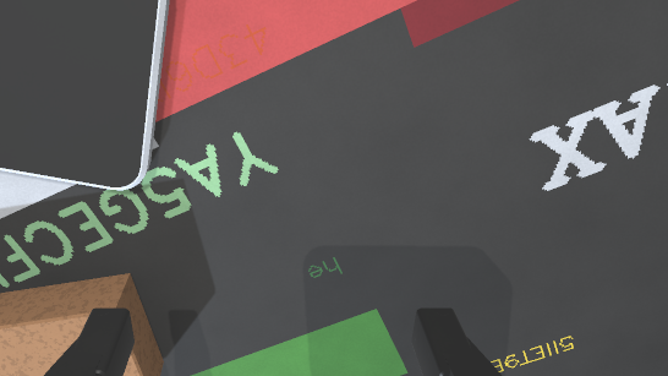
Q: Up or down, in the image from the gripper's camera, to point the fingers at the phone at [25, 54]?
A: up
Q: Which of the spot at pixel [620, 63] or the spot at pixel [395, 83] is nearest the gripper's fingertips?
A: the spot at pixel [395, 83]
Q: Gripper needs to go left or right to reach the box at [31, 330]?
A: left
Q: Seen from my wrist camera, is the box at [31, 330] above or below my line, and how far?
A: 2.8 cm down
Q: Is the gripper currently to the right of the phone at [25, 54], so that it must move left?
A: yes
Q: What's the approach-axis offset to the box at [31, 330] from the fingertips?
A: ~2.7 cm
Q: how much further does the gripper need to advance to be level with the phone at [25, 54]
A: ~3.9 cm
